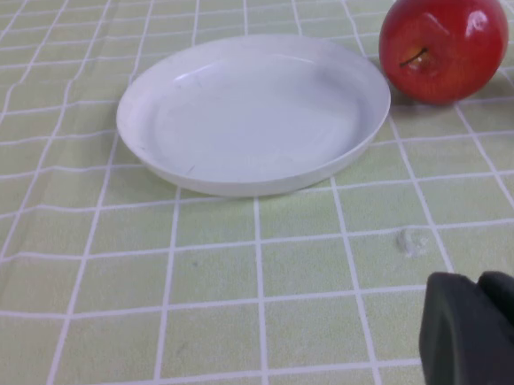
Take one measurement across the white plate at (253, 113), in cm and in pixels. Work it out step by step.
True size ≈ 18.4 cm
Edges: (117, 115), (386, 115)
Apparent size = 386 − 117 = 269 px
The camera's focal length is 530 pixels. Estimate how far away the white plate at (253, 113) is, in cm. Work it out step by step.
Distance = focal length × true size / apparent size = 530 × 18.4 / 269 = 36.3 cm
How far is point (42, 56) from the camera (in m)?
0.495
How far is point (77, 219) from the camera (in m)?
0.328
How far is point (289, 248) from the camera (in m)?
0.298
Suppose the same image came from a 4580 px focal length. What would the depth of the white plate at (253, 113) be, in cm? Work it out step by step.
Distance = focal length × true size / apparent size = 4580 × 18.4 / 269 = 313.3 cm
